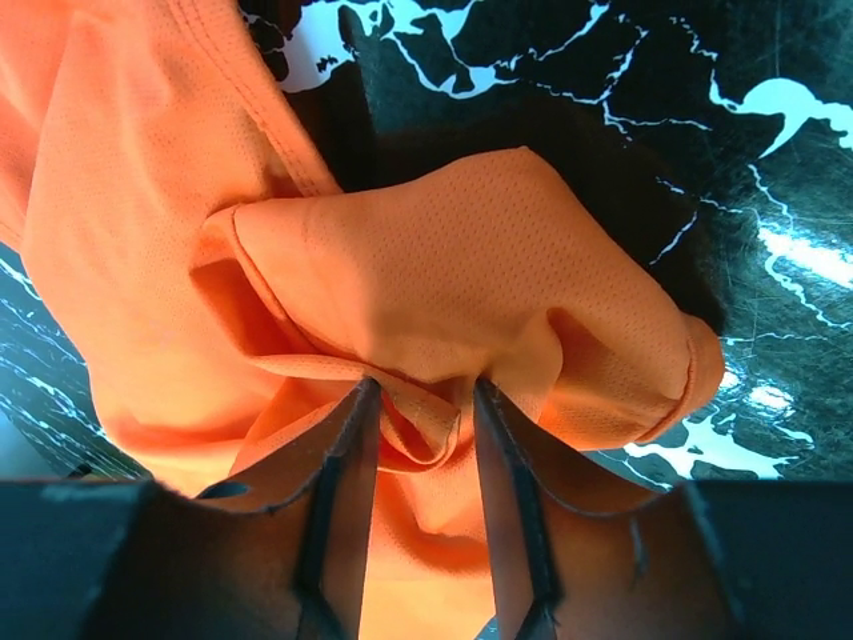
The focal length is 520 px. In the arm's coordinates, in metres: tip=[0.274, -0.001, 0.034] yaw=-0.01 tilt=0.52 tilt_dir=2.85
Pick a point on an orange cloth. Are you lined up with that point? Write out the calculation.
Orange cloth: at (227, 292)
Going straight down, the gripper lands at: (425, 393)
Error right in the image ≈ -0.069 m
Error up in the image ≈ 0.014 m
Image right, in the arm's axes = (cos(yaw), sin(yaw)) = (cos(-0.01), sin(-0.01)) = (1.000, -0.010)
Image up, in the arm's axes = (-sin(yaw), cos(yaw)) = (0.010, 1.000)
Move = error right · image right + error up · image up = -0.069 · (1.000, -0.010) + 0.014 · (0.010, 1.000) = (-0.069, 0.015) m
New position = tip + move = (0.274, -0.001) + (-0.069, 0.015) = (0.205, 0.014) m
Length of the move = √((-0.069)² + 0.015²) = 0.071 m
Lined up (within 0.02 m)? 0.071 ≥ 0.02, so no
